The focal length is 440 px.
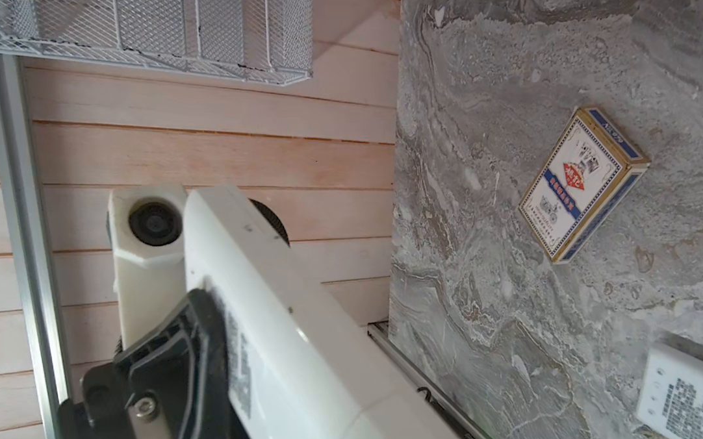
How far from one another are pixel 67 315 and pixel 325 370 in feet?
2.00

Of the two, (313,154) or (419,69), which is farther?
(313,154)

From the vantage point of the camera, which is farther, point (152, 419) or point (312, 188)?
point (312, 188)

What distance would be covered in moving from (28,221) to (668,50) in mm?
612

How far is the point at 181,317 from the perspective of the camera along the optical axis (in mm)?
130

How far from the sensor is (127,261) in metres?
0.20

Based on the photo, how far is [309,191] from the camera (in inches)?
25.85

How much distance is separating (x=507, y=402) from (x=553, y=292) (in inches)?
4.80

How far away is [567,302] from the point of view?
32.1 centimetres

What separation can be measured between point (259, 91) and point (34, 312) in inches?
14.20

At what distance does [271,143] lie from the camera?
0.63 meters

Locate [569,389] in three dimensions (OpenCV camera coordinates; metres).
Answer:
(0.174, 0.128, 0.317)

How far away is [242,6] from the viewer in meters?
0.54

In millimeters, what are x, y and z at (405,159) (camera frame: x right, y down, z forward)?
(74, -71, 583)

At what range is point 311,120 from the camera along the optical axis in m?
0.64

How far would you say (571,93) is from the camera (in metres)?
0.32

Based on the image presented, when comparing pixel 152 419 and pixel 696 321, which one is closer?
pixel 152 419

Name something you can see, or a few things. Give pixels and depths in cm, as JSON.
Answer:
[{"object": "card box", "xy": [583, 185], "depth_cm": 28.7}]
